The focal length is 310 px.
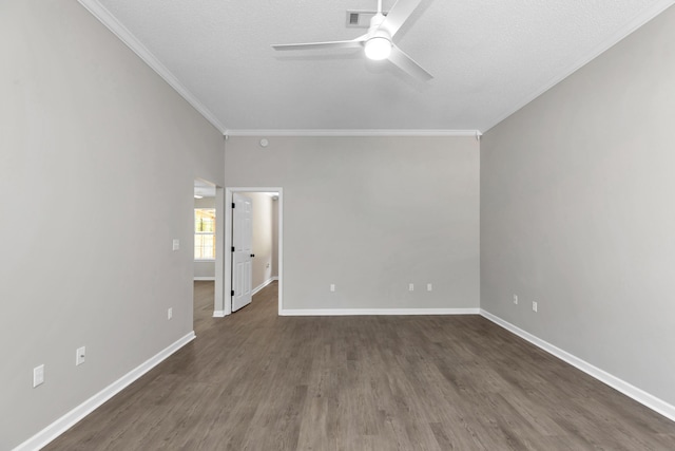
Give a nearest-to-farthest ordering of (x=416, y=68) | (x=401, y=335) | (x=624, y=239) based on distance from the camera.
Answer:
(x=416, y=68), (x=624, y=239), (x=401, y=335)

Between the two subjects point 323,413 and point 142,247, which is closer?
point 323,413

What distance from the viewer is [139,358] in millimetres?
2869

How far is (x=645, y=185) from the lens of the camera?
2.42 metres

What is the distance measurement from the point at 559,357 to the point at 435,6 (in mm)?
3492

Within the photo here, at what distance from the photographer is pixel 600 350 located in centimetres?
280

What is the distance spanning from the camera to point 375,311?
5.02 meters

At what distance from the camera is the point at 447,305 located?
506 centimetres

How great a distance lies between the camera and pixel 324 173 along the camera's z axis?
508 centimetres

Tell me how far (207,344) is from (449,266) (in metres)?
3.70

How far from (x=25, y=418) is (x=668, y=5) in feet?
16.3

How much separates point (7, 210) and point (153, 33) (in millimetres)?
1787

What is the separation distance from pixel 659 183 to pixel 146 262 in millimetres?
4267

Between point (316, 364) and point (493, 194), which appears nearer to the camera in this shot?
point (316, 364)

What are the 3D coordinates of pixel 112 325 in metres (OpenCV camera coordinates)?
(-1.80, 0.80, 2.51)

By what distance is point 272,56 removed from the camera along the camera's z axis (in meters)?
2.92

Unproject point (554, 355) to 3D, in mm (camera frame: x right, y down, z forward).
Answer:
(2294, 1373, 3326)

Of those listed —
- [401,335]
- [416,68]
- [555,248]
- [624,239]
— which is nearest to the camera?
[416,68]

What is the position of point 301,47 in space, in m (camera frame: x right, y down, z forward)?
(-0.23, -1.13, 1.99)

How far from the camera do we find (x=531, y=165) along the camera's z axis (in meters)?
3.79

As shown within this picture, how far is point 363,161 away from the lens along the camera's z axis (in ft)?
16.7

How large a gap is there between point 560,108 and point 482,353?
2721 millimetres
